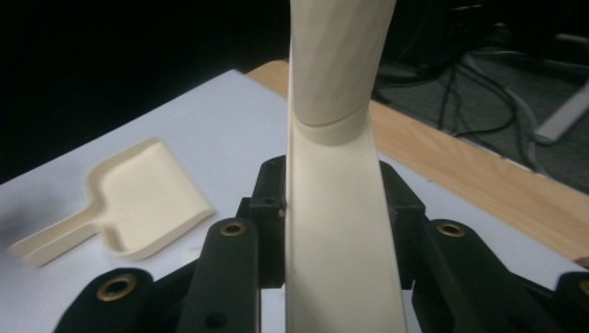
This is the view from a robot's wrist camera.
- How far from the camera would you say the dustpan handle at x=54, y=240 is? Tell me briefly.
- The camera is separated from the dustpan handle at x=54, y=240 by 12.0 in.
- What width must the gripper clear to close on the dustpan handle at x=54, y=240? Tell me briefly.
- The dustpan handle at x=54, y=240 has a width of 1.2 in.
